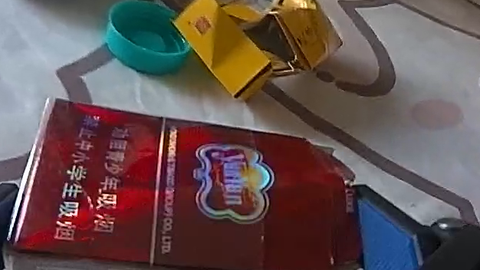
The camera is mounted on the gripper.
### What is the real-world size of the red box at [119, 187] at its longest?
about 0.08m

### Looking at this photo, what's the depth of the red box at [119, 187]?
about 0.12m

